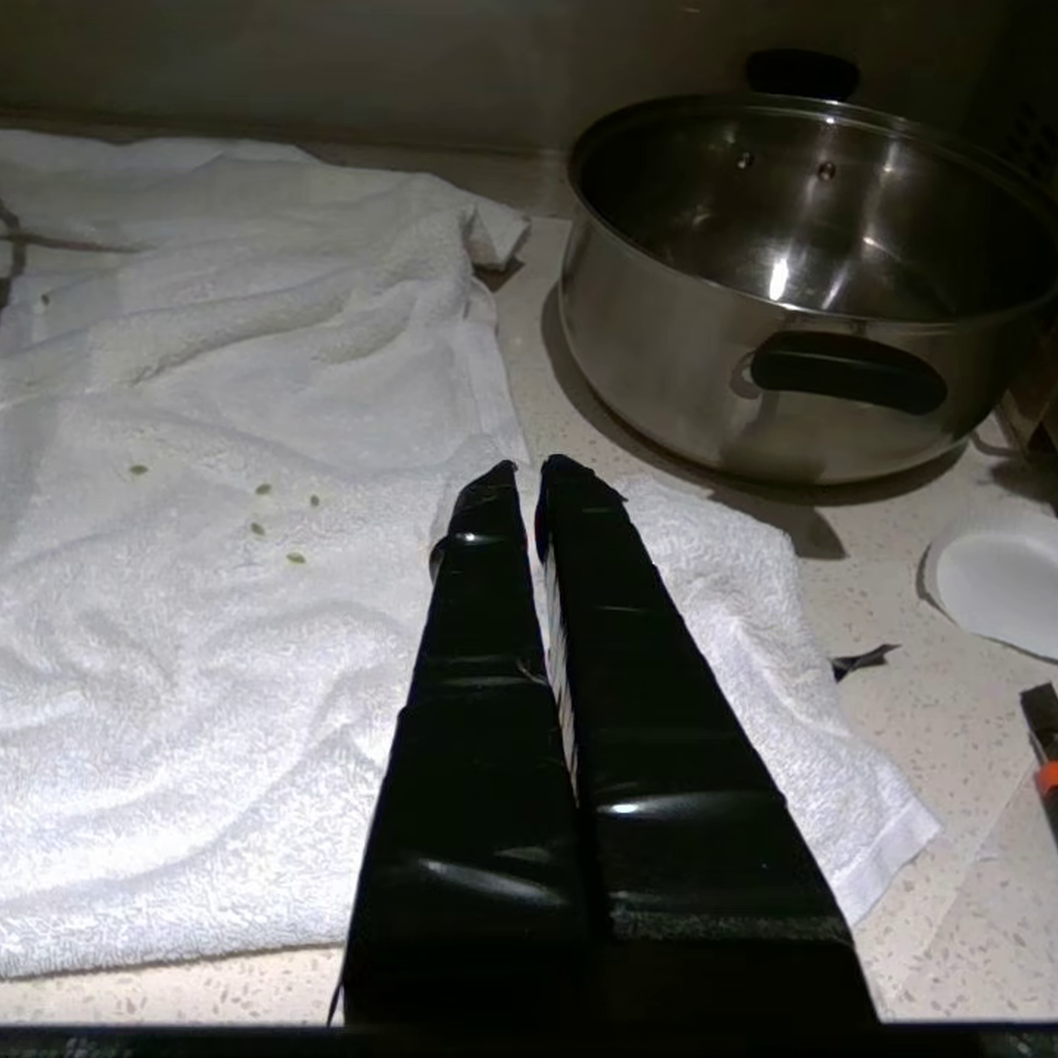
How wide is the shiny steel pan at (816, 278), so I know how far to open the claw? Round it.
23 centimetres, roughly.
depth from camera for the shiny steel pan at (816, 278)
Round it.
Depth: 58 centimetres.
